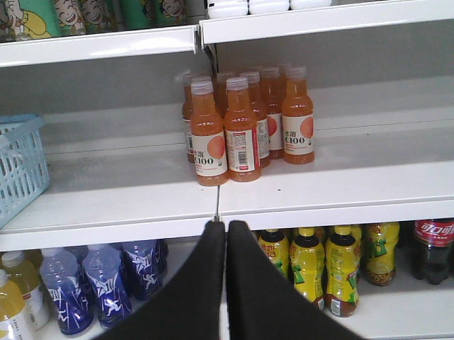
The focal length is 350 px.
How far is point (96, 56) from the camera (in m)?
0.478
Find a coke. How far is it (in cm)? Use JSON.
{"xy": [434, 248], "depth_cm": 75.1}
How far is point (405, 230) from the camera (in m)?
0.830
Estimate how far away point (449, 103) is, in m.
0.853
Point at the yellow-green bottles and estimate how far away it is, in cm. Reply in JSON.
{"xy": [344, 272], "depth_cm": 68.5}
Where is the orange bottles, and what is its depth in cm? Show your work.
Location: (241, 127)
Endpoints: (237, 76), (245, 181)
Size in the image = √((245 - 237)² + (181 - 76)²) = 105 px
Actual size ≈ 20.0 cm
Distance from the camera = focal length · actual size / size in the image = 350 · 20.0 / 105 = 66.7 cm
